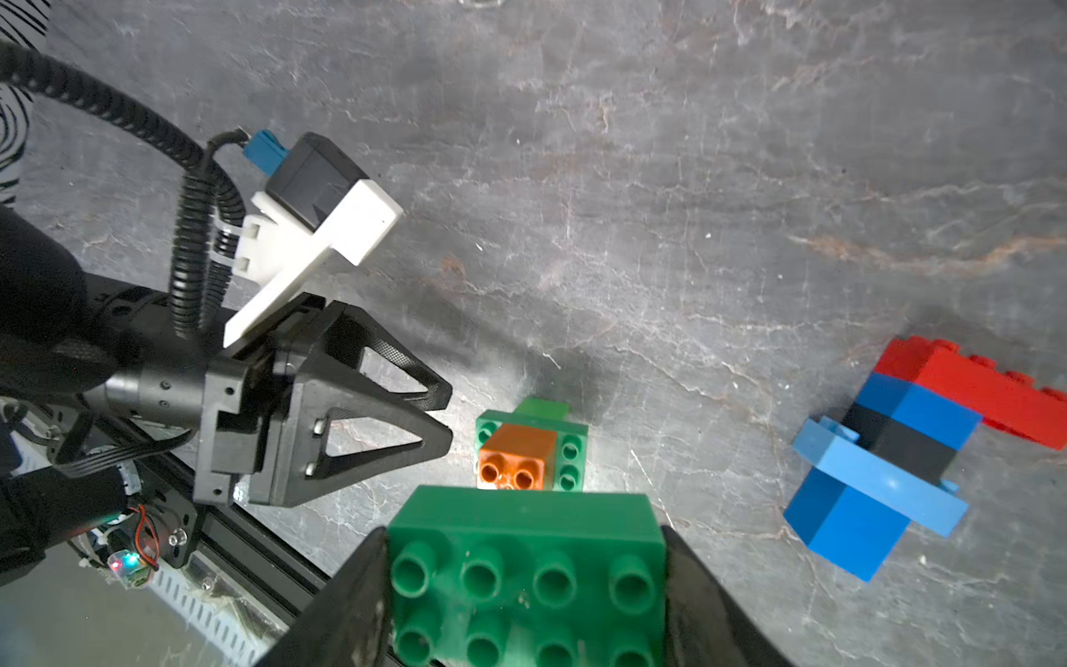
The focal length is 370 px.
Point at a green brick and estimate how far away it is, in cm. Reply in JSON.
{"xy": [525, 520], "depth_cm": 8.9}
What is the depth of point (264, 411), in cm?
16.1
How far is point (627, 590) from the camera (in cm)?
8.0
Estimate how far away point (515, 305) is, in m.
0.26
